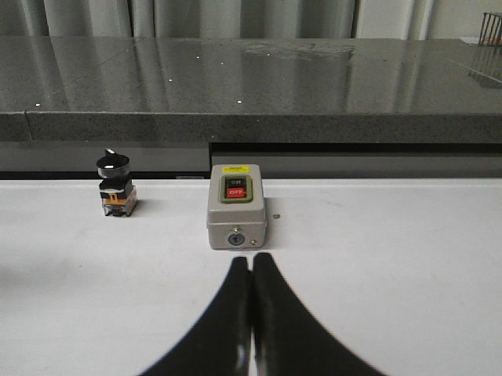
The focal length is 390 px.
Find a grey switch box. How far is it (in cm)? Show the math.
Location: (236, 222)
Edges: (208, 206), (264, 206)
Span in the image = 264 - 208 = 56 px
Physical span ≈ 5.6 cm
Distance from the camera = focal length × physical span / span in the image = 390 × 5.6 / 56 = 39.0 cm
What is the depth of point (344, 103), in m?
0.519
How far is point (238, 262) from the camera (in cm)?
10.7
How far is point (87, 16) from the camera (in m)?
1.054
